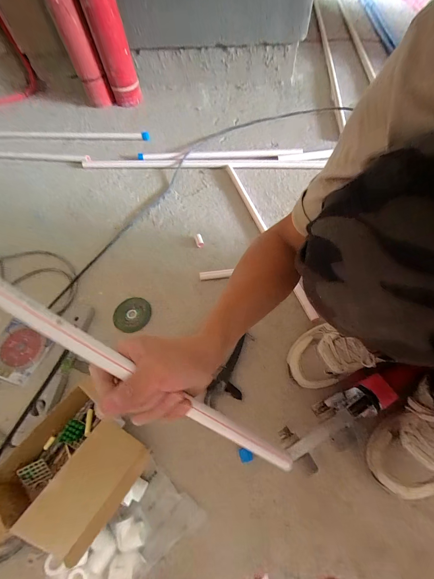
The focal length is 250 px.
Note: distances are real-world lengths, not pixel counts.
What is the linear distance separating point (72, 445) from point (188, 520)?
243 mm

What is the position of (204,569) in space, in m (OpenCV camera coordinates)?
(-0.019, 0.433, 0.380)

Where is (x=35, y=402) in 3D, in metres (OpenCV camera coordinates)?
(-0.368, 0.229, 0.497)

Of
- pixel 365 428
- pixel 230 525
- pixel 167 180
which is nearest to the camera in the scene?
pixel 230 525

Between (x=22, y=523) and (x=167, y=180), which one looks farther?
(x=167, y=180)

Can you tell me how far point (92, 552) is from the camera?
0.38 meters

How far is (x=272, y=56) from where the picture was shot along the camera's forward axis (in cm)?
112.0

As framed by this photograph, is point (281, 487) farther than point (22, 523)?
Yes

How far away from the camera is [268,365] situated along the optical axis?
1.798 feet

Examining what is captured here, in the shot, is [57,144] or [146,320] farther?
[57,144]

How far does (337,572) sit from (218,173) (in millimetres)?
1001

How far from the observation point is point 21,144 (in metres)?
1.00

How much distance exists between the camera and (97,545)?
1.266ft

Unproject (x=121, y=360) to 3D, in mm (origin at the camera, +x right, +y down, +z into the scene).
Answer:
(-97, 73, 251)

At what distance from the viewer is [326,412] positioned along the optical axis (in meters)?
0.42

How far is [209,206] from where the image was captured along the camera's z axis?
0.80 metres

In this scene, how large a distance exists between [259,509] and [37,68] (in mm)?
1808

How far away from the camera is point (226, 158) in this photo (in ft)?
2.94

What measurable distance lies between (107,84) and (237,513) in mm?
1466

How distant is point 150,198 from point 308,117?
74.0 centimetres

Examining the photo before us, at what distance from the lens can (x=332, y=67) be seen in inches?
50.25

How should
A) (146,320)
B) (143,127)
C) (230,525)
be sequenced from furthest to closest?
1. (143,127)
2. (146,320)
3. (230,525)

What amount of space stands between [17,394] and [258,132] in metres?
1.16
